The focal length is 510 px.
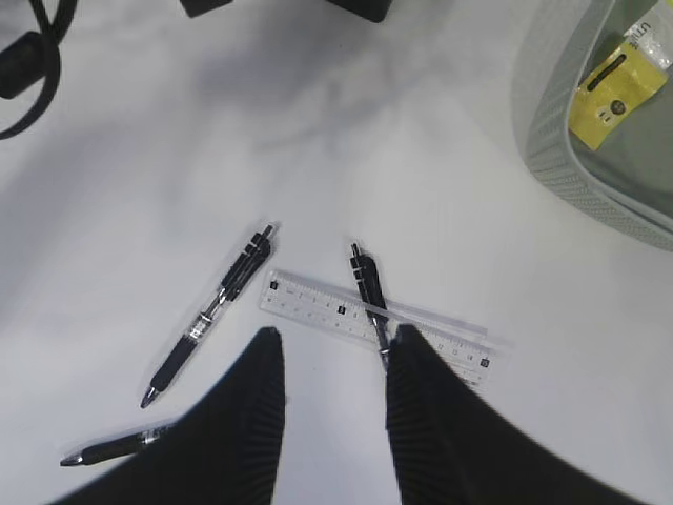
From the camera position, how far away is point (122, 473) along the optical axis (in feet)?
0.213

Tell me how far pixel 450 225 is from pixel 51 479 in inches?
12.72

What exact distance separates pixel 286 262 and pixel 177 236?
7.8 cm

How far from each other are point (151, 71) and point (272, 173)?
111 mm

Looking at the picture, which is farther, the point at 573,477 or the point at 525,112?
the point at 525,112

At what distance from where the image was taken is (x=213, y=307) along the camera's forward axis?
351 mm

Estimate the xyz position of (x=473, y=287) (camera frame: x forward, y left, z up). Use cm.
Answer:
(36.0, -9.4, -3.9)

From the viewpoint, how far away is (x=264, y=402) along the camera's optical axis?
3.53 inches

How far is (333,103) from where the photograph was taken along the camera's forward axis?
36.5 centimetres

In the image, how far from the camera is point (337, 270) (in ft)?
1.180

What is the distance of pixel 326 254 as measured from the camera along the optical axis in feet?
1.181

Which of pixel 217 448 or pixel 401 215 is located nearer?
pixel 217 448

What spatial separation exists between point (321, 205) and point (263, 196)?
0.041m

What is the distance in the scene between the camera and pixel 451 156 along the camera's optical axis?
1.194ft

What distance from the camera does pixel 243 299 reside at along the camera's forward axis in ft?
1.176

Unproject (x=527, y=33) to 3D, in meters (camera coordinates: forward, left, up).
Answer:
(0.368, -0.134, 0.141)
